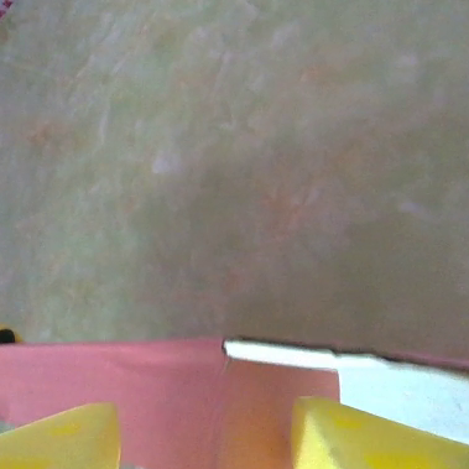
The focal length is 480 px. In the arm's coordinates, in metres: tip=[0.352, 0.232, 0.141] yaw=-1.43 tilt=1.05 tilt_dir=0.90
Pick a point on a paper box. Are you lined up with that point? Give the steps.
Paper box: at (145, 400)
Spot straight below the gripper: (216, 420)
Error right in the picture: about -0.025 m
Error up in the picture: about 0.003 m
Picture right, in the arm's axes = (cos(yaw), sin(yaw)) = (cos(-1.43), sin(-1.43)) = (0.140, -0.990)
Picture up, in the arm's axes = (-sin(yaw), cos(yaw)) = (0.990, 0.140)
Move = error right * picture right + error up * picture up = -0.025 * (0.140, -0.990) + 0.003 * (0.990, 0.140) = (-0.001, 0.025) m
Goal = tip + move = (0.352, 0.232) + (-0.001, 0.025) = (0.351, 0.257) m
Length of the move = sqrt((-0.001)^2 + 0.025^2) = 0.025 m
Lined up (within 0.02 m)? 0.025 >= 0.02, so no
